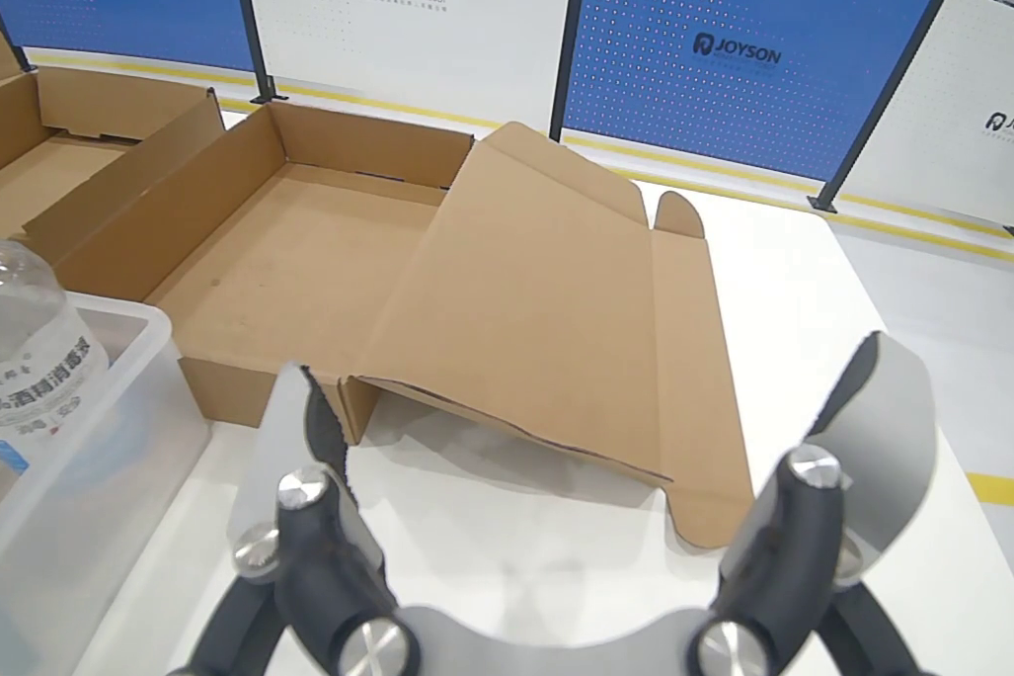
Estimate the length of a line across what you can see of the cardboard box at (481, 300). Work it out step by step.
Physical span ≈ 48.2 cm
Endpoints: (121, 207), (727, 365)
Apparent span = √((727 - 121)² + (365 - 207)²) = 626 px
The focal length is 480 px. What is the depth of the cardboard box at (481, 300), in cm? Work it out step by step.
Depth = focal length · physical span / apparent span = 480 · 48.2 / 626 = 37.0 cm
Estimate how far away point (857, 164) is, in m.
2.347
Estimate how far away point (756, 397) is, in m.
0.383
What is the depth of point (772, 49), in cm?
203.6
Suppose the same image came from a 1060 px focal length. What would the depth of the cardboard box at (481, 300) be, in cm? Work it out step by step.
Depth = focal length · physical span / apparent span = 1060 · 48.2 / 626 = 81.6 cm
